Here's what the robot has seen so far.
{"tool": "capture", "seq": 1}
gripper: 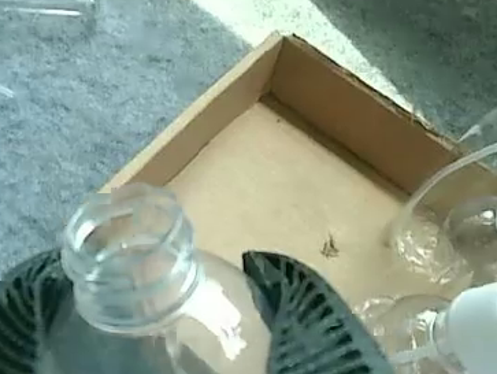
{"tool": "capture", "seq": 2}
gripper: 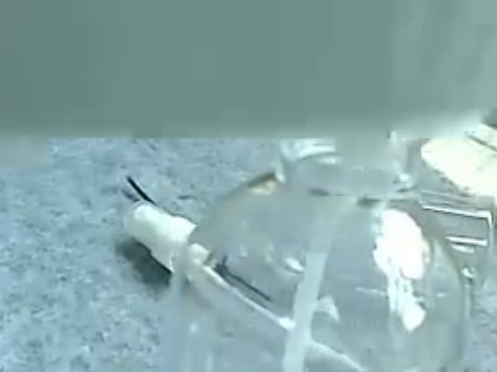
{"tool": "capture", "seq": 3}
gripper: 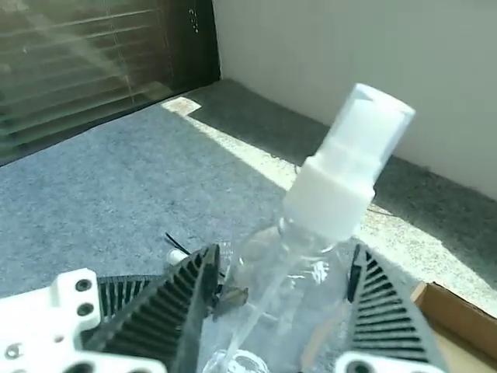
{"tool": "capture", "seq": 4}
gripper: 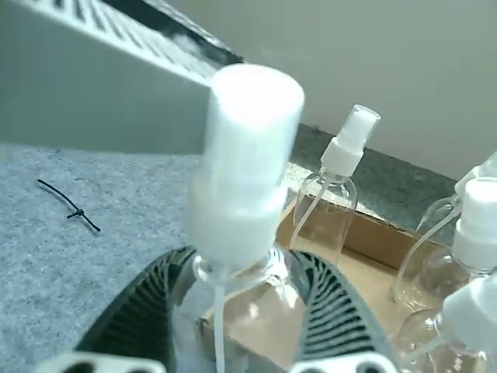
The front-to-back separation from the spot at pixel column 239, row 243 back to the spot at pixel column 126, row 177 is 28.7 cm.
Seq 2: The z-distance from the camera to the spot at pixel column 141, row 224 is 36.2 cm.
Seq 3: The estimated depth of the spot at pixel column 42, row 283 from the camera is 36.6 cm.
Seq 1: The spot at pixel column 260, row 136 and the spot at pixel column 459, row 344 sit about 17.6 cm from each other.
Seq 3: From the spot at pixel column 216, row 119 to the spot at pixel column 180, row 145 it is 8.9 cm.
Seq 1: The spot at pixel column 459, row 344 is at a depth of 16.0 cm.
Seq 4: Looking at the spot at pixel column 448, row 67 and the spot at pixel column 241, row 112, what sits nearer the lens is the spot at pixel column 241, row 112.
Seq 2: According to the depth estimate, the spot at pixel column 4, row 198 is 39.9 cm from the camera.
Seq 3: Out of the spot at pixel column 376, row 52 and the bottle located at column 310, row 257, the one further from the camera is the spot at pixel column 376, row 52.
